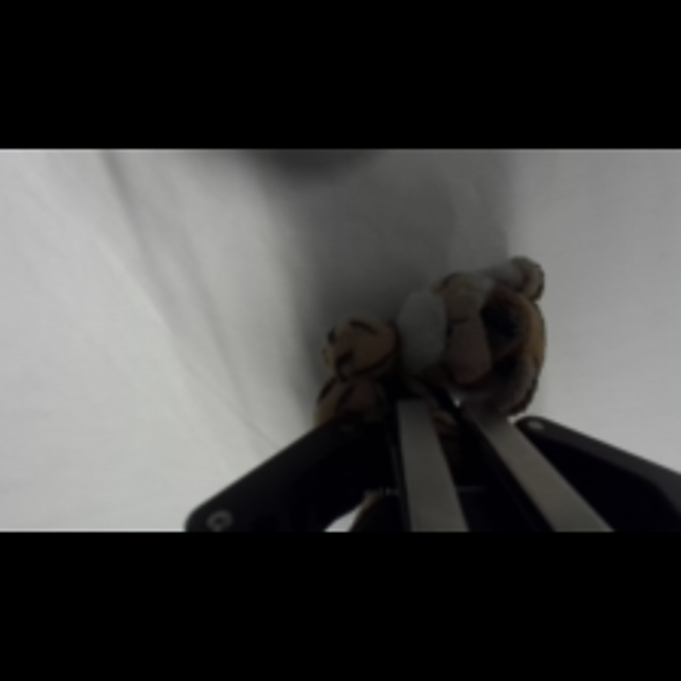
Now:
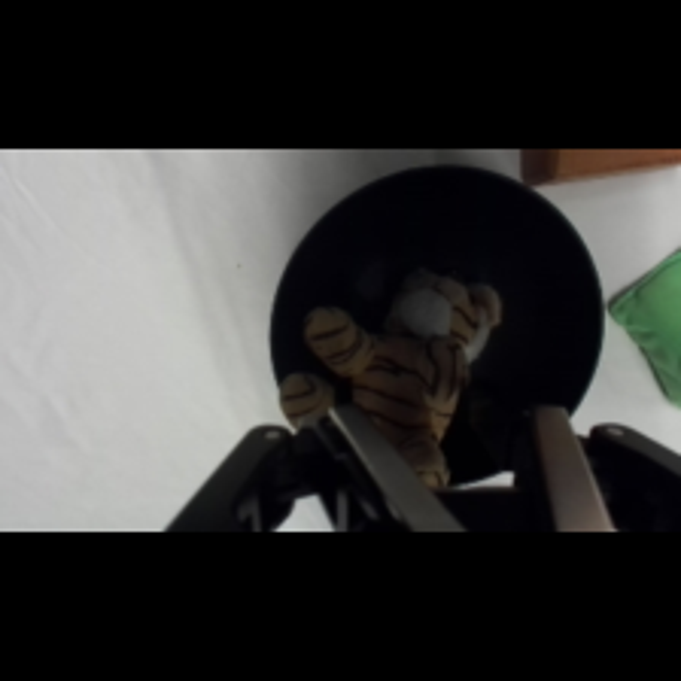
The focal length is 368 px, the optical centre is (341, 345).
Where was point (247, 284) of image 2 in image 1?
out of view
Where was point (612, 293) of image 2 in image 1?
out of view
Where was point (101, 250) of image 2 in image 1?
out of view
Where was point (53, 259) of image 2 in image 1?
out of view
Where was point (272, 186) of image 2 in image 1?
out of view
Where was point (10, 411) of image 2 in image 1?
out of view
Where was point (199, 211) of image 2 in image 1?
out of view
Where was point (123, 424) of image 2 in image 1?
out of view
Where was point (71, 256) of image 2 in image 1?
out of view
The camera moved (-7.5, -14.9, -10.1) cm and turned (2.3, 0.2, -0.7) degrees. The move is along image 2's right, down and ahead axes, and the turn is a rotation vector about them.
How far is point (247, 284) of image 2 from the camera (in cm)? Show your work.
Same point in image 1: out of view, so can't triangulate
Depth ≈ 25.5 cm
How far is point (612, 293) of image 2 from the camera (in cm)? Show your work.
Same point in image 1: out of view, so can't triangulate
Depth ≈ 24.6 cm
